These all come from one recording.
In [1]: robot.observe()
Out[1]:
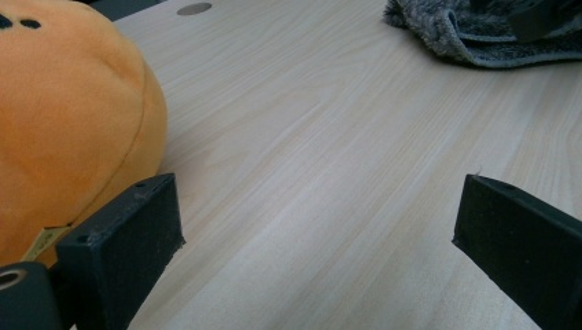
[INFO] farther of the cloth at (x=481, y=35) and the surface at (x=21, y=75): the cloth at (x=481, y=35)
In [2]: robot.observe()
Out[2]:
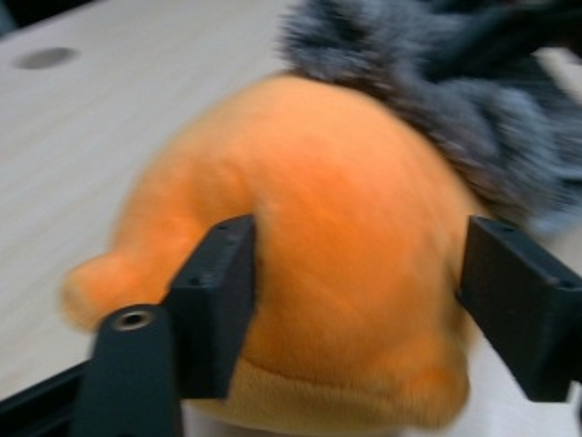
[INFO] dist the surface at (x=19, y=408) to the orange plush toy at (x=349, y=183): 8.3 cm
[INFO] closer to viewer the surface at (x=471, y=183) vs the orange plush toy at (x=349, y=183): the orange plush toy at (x=349, y=183)
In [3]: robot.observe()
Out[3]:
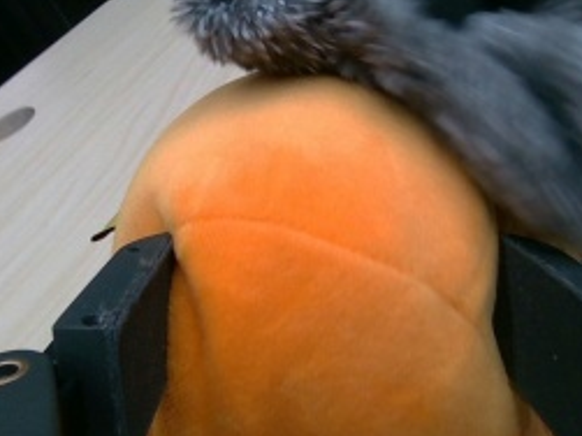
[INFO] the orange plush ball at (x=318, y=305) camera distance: 7.7 cm
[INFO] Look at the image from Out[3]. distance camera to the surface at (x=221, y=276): 8.0 cm
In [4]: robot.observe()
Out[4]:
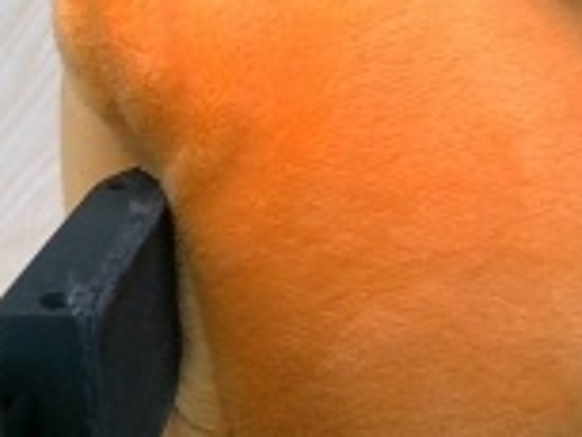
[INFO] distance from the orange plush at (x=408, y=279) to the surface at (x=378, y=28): 2.5 cm
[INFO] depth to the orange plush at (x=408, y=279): 7.8 cm
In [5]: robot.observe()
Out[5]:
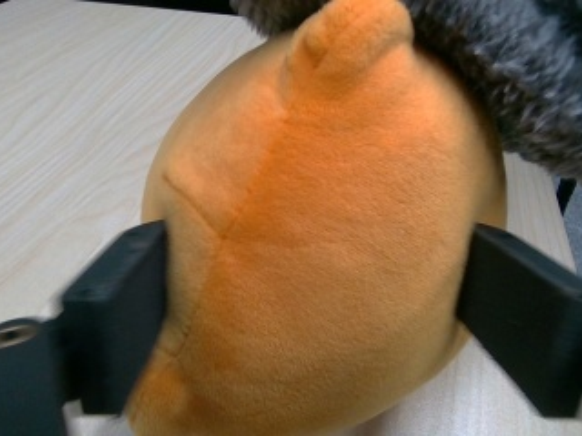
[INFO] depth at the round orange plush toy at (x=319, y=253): 7.3 cm
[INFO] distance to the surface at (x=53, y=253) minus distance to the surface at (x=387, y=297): 11.9 cm
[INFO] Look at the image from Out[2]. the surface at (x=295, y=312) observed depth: 9.0 cm
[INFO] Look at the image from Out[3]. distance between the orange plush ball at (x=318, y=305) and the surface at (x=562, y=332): 3.7 cm
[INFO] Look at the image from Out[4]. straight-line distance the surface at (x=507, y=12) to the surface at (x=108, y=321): 4.8 cm
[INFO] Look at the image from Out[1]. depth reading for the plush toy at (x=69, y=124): 11.7 cm
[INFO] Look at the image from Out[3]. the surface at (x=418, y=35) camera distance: 9.6 cm
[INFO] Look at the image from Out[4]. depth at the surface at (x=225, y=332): 8.3 cm
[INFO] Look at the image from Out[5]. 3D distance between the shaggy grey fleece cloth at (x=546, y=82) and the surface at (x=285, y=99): 5.9 cm
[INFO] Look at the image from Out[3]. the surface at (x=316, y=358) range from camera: 7.7 cm
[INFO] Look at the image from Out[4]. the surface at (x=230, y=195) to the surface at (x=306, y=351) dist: 1.7 cm
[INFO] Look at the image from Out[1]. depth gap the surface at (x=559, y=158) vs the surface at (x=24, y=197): 5.2 cm
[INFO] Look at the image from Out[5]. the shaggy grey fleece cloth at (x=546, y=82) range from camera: 8.7 cm
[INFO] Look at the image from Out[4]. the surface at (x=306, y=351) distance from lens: 7.9 cm
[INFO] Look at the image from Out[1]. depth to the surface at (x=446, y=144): 17.7 cm
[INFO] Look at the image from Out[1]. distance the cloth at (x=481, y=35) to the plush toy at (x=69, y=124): 27.7 cm
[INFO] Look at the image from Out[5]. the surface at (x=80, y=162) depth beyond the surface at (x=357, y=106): 17.7 cm
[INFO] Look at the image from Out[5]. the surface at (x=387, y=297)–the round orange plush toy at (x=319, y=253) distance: 1.6 cm
